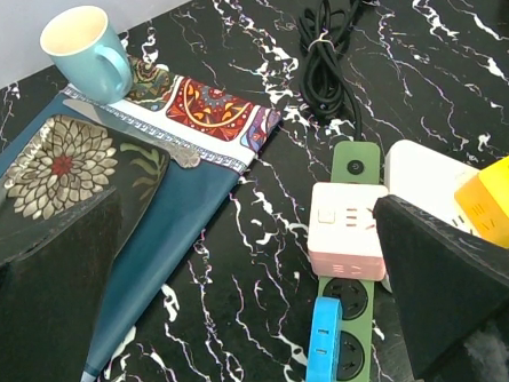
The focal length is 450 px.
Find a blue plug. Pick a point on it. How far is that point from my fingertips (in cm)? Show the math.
Where the fingertips would meet: pixel (248, 204), depth ≈ 14.9 cm
Blue plug: pixel (321, 348), depth ≈ 29.5 cm
Ahead = object depth - fingertip depth = 29.5 - 14.9 = 14.6 cm
Right of the fingertips ≈ 4.7 cm
Down from the fingertips ≈ 11.5 cm
Total distance = √(ahead² + right² + down²) = √(14.6² + 4.7² + 11.5²) = 19.2 cm
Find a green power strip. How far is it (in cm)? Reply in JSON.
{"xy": [356, 168], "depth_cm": 43.0}
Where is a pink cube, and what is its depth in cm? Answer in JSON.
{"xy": [348, 231], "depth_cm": 33.5}
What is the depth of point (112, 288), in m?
0.432
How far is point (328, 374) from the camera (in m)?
0.287
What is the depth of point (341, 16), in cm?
59.3
